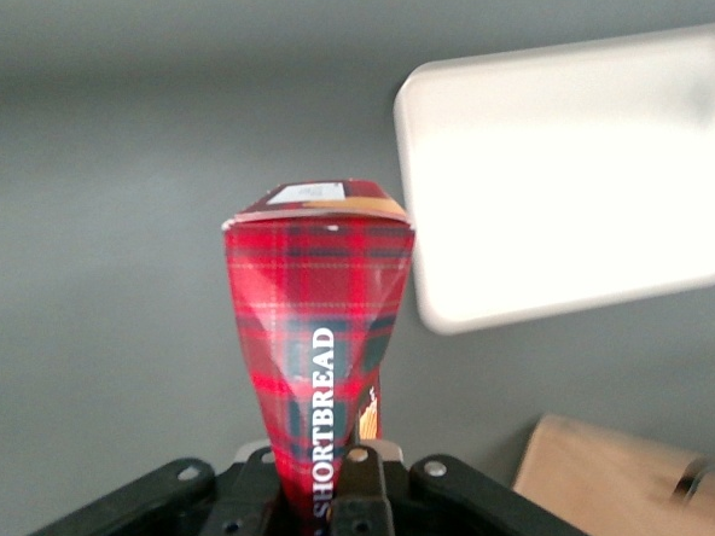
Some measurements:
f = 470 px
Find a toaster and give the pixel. No toaster visible
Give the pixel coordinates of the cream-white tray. (571,175)
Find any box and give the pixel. (317,332)
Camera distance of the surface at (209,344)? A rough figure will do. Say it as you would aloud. Forty-seven centimetres
